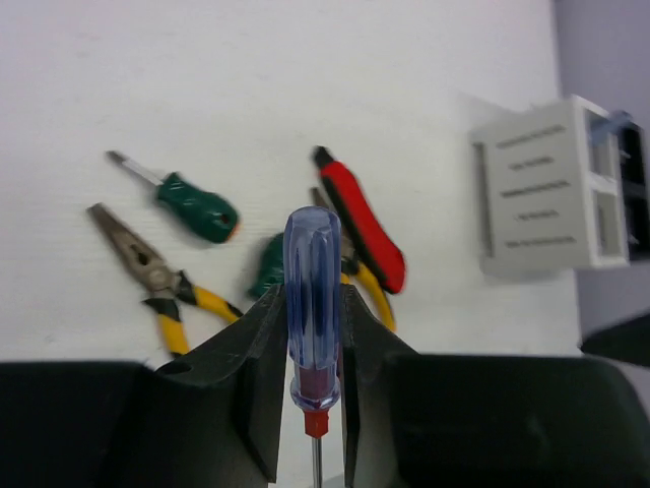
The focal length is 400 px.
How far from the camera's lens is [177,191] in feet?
0.876

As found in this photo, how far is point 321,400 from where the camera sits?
0.516 feet

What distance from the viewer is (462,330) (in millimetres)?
476

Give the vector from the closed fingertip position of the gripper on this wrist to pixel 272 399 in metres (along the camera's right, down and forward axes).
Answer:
(-0.010, 0.027, -0.035)

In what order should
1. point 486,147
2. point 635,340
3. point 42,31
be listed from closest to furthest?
1. point 635,340
2. point 42,31
3. point 486,147

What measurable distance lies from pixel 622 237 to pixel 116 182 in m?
0.533

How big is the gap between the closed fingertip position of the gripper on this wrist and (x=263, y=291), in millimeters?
153

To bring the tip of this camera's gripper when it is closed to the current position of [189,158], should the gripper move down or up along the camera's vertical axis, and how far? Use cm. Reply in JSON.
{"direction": "up", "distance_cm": 8.5}

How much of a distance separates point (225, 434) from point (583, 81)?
87.5cm

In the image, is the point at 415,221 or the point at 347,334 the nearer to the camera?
the point at 347,334

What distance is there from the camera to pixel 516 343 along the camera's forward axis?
0.547 m

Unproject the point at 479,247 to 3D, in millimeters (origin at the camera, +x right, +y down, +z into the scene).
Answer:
(198, -3, 515)

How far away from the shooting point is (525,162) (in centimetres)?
46.4

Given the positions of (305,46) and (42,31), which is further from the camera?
(305,46)

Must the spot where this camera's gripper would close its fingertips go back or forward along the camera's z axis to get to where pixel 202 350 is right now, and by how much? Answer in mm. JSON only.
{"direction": "back", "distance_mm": 64}

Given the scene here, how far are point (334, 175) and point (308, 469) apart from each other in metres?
0.256

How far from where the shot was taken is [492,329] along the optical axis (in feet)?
1.685

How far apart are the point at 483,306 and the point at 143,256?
0.411m

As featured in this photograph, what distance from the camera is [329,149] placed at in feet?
1.251

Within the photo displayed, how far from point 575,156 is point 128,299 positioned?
17.69 inches

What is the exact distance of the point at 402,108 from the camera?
0.452 meters

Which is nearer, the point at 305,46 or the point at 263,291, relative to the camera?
the point at 263,291

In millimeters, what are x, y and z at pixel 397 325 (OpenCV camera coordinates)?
(73, 79, 412)

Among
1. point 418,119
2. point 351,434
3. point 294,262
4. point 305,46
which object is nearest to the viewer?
point 351,434

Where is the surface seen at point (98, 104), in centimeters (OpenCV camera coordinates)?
(-15.5, -9.8, 26.4)

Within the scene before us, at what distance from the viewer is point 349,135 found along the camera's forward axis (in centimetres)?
39.9

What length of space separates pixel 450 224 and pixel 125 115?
0.363m
